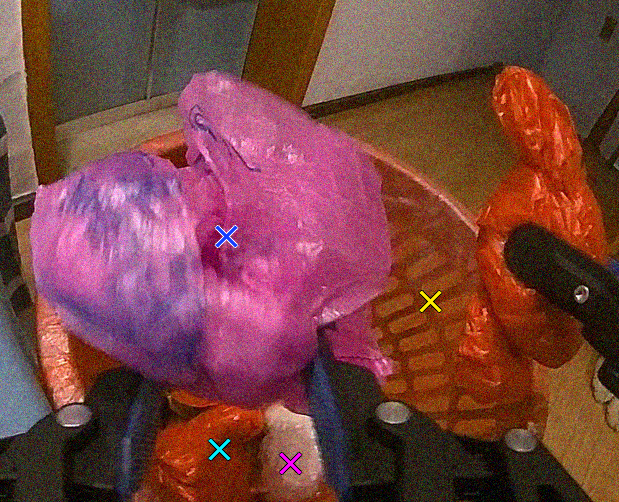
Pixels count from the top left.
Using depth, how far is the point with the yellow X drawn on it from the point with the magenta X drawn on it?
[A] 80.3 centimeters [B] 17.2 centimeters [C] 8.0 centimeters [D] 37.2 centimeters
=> [B]
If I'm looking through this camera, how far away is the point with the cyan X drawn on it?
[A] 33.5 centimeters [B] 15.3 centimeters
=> [A]
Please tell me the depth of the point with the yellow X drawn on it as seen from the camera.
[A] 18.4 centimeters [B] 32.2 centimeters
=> [B]
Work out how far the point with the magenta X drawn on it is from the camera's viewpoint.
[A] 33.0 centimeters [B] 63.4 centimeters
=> [A]
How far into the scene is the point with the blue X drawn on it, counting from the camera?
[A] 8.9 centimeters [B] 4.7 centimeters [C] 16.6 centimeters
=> [A]
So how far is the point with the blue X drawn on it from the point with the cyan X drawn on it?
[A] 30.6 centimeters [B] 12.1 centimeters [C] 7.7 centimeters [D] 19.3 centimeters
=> [A]
